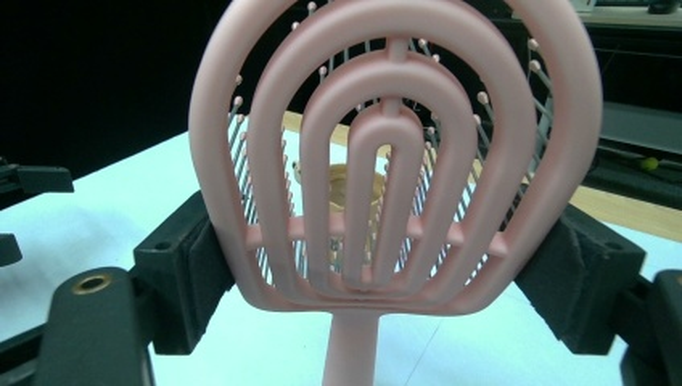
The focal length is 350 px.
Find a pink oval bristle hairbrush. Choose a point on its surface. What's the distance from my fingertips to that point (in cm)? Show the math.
Where the fingertips would meet: pixel (368, 213), depth ≈ 11.2 cm
Pink oval bristle hairbrush: pixel (277, 243), depth ≈ 8.0 cm
Ahead = object depth - fingertip depth = 8.0 - 11.2 = -3.2 cm
Right of the fingertips ≈ -2.3 cm
Down from the fingertips ≈ 0.5 cm
Total distance = sqrt(ahead^2 + right^2 + down^2) = sqrt((-3.2)^2 + (-2.3)^2 + 0.5^2) = 4.0 cm
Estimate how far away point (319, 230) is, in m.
0.077
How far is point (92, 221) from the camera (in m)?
0.413
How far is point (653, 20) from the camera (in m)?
0.868
